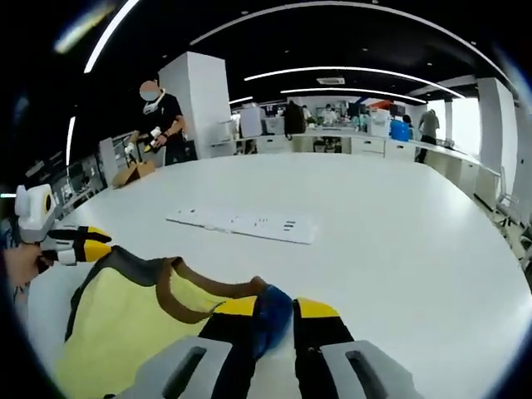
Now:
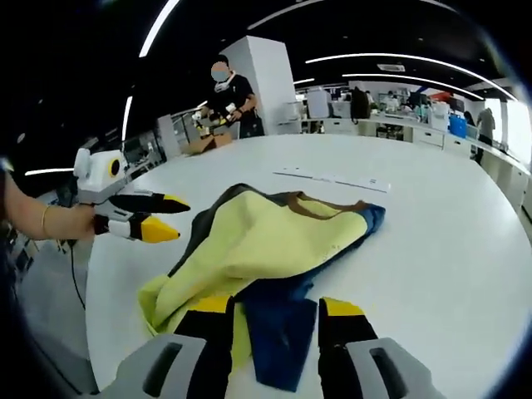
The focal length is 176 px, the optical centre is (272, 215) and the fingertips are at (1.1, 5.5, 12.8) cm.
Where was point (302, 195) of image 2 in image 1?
[178, 265]
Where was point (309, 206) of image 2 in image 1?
[180, 291]
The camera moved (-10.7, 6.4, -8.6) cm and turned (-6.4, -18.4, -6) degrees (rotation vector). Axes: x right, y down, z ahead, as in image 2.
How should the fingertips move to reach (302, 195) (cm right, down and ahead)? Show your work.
Match in image 1: (178, 265)
Lens distortion: too large to triangulate
Depth by eye ≈ 31.4 cm
Right of the camera = (x - centre x) · depth / focal length = (302 - 272) · 31.4 / 176 = 5.4 cm
Down from the camera = (y - centre y) · depth / focal length = (195 - 215) · 31.4 / 176 = -3.6 cm
From the fingertips = (right, down, depth) - fingertips = (5.4, -3.6, 31.4) - (1.1, 5.5, 12.8) = (4.3, -9.1, 18.6) cm
Between the fingers? no
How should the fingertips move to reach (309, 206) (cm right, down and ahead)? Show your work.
Match in image 1: (180, 291)
Lens distortion: too large to triangulate
Depth by eye ≈ 27.8 cm
Right of the camera = (x - centre x) · depth / focal length = (309 - 272) · 27.8 / 176 = 5.8 cm
Down from the camera = (y - centre y) · depth / focal length = (206 - 215) · 27.8 / 176 = -1.4 cm
From the fingertips = (right, down, depth) - fingertips = (5.8, -1.4, 27.8) - (1.1, 5.5, 12.8) = (4.7, -6.9, 15.0) cm
Between the fingers? no
